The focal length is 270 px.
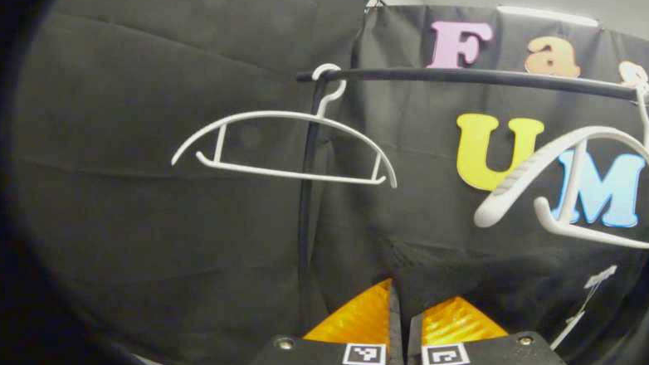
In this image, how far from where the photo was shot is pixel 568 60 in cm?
60.4

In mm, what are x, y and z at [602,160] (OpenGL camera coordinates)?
(958, 40, -540)

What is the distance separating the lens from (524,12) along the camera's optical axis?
687 millimetres

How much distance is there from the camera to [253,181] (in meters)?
0.870

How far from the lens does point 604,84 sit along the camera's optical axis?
139 millimetres

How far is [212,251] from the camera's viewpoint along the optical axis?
0.784m

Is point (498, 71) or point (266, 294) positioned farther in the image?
point (266, 294)

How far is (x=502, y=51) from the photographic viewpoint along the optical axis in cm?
77.8

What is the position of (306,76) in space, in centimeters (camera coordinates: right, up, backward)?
(-3.9, 19.8, -41.6)

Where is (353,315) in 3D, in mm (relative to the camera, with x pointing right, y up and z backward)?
(7, -65, -101)

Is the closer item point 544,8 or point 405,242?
point 405,242

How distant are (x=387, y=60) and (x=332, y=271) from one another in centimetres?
108.0

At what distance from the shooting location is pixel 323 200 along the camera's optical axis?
1092mm

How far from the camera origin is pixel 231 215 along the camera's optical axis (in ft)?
2.713

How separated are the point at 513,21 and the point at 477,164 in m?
0.780

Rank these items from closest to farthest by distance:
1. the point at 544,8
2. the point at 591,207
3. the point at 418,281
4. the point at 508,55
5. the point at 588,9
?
the point at 418,281
the point at 591,207
the point at 508,55
the point at 588,9
the point at 544,8

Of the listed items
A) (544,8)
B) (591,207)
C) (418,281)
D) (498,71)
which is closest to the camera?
(418,281)

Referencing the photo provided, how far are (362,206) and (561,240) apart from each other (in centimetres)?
77.0

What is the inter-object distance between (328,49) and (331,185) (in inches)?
25.55

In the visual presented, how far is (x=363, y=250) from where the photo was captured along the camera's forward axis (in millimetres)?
1013

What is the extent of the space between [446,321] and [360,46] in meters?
1.283

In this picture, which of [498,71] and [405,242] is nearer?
[498,71]

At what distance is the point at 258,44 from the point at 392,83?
0.583 metres
